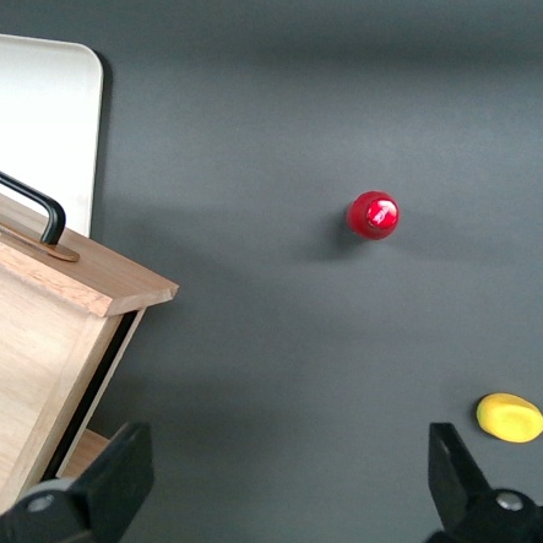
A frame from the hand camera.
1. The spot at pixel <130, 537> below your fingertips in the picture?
yes
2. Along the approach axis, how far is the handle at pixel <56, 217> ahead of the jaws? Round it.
8 in
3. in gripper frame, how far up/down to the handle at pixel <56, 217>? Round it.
up: 3 in
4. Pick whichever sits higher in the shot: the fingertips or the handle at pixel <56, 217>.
the handle at pixel <56, 217>
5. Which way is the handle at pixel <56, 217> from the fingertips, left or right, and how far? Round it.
left: 7 in
